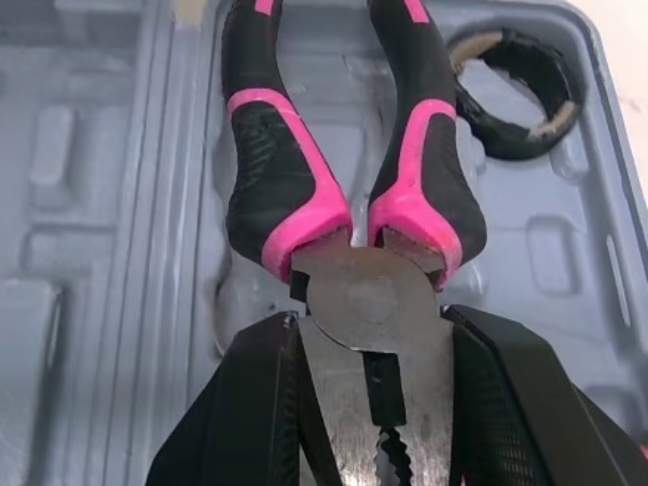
Does the spot at pixel <331, 457> appear deeper in the image than the pliers located at <347, 234>? (Y/N)
N
What's the z-distance of the spot at pixel <499, 442> from the camera? Reply in plain English.
The spot at pixel <499, 442> appears at a camera distance of 2.7 inches.
Checking: how far is the spot at pixel <476, 56> from my camera right now? Reply in plain English.
The distance from the camera to the spot at pixel <476, 56> comes out to 7.2 inches.
Roughly how far is the pliers located at <347, 234> from the spot at pixel <369, 275> in the actual scene? Reply in plain English.
The distance of the pliers located at <347, 234> from the spot at pixel <369, 275> is about 0.5 inches.
